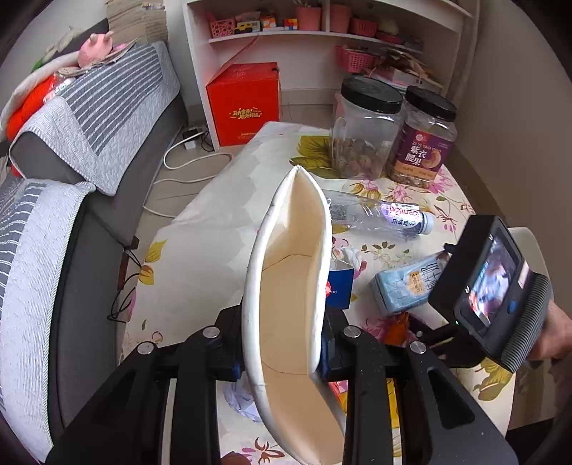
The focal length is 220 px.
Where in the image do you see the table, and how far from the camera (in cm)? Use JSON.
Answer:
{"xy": [215, 229], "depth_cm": 31.8}

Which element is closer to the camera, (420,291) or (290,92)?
(420,291)

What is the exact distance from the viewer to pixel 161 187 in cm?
73.5

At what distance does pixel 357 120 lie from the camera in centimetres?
26.1

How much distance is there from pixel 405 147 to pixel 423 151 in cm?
3.4

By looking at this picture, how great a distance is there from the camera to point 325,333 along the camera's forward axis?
0.258ft

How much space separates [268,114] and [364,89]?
1.982 ft

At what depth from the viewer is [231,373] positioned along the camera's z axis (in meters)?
0.06

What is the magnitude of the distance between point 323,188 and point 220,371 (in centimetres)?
32.1

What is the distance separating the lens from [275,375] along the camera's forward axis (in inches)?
2.79

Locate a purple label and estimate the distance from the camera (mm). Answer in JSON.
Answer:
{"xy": [422, 143], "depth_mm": 273}

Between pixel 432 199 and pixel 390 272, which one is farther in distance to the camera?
pixel 432 199

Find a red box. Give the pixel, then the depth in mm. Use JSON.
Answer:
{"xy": [243, 104], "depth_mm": 702}

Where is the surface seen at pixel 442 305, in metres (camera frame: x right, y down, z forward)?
(0.106, 0.046, 0.112)

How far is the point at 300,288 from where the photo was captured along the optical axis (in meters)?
0.10

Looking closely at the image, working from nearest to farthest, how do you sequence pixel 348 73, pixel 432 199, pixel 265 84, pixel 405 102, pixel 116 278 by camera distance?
pixel 405 102
pixel 432 199
pixel 116 278
pixel 265 84
pixel 348 73

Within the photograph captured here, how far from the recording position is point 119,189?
1.622 feet

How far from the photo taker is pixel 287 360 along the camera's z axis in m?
0.07

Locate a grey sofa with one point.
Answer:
[89,150]

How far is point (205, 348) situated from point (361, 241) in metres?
0.27

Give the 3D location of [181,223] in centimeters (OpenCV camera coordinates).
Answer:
(-16.4, -2.1, 33.1)

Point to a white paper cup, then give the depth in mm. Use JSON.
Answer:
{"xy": [286, 286], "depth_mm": 102}
